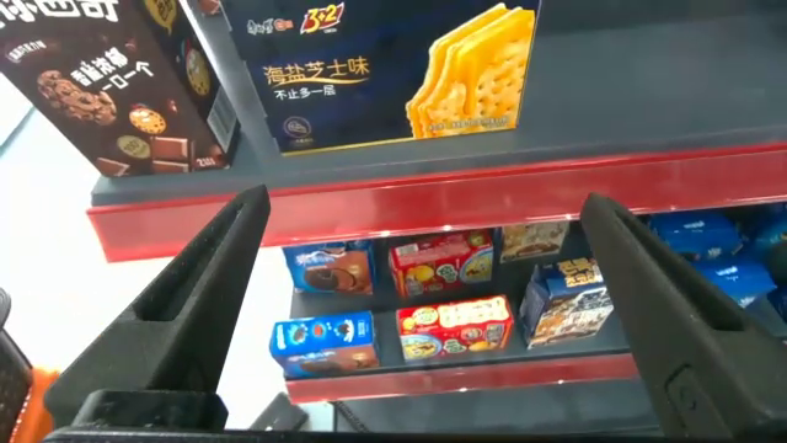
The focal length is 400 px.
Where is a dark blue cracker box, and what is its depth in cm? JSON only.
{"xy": [321, 345], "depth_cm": 50.5}
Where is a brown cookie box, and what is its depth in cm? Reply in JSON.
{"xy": [105, 62], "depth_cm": 19.9}
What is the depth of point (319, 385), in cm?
55.9
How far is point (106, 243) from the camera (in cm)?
26.5
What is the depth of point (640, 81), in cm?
26.9
